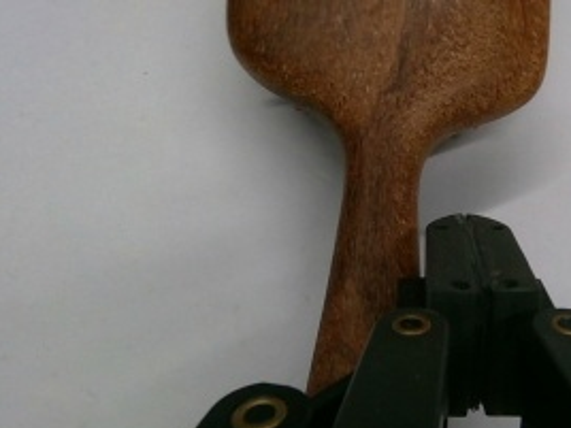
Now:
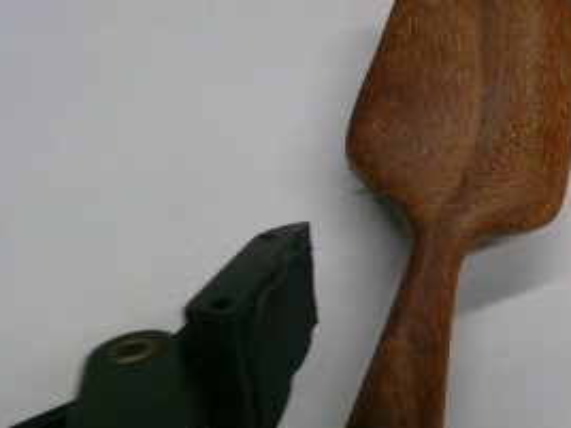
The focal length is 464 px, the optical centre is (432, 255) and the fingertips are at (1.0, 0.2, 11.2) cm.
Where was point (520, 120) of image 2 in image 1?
out of view
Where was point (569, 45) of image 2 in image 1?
out of view
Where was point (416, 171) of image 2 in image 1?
[332, 53]
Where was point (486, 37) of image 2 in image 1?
out of view
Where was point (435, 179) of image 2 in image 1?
[361, 61]
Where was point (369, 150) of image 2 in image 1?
[260, 34]
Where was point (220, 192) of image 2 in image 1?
[86, 90]
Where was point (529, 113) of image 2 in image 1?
out of view
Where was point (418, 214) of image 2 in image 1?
[346, 116]
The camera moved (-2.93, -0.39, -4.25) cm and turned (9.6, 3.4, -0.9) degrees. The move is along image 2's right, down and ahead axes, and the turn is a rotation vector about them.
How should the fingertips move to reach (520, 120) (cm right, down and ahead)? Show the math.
Same point in image 1: out of view, so can't triangulate
Depth by eye ≈ 16.7 cm
Right of the camera = (x - centre x) * depth / focal length = (520 - 432) * 16.7 / 464 = 3.2 cm
Down from the camera = (y - centre y) * depth / focal length = (120 - 255) * 16.7 / 464 = -4.9 cm
Offset = (right, down, depth) - fingertips = (3.2, -4.9, 16.7) - (1.0, 0.2, 11.2) = (2.2, -5.1, 5.5) cm
Between the fingers? no
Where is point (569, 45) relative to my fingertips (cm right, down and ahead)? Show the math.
Same point in image 1: out of view, so can't triangulate
Depth by eye ≈ 19.2 cm
Right of the camera = (x - centre x) * depth / focal length = (569 - 432) * 19.2 / 464 = 5.7 cm
Down from the camera = (y - centre y) * depth / focal length = (45 - 255) * 19.2 / 464 = -8.7 cm
Offset = (right, down, depth) - fingertips = (5.7, -8.7, 19.2) - (1.0, 0.2, 11.2) = (4.7, -8.9, 8.0) cm
Between the fingers? no
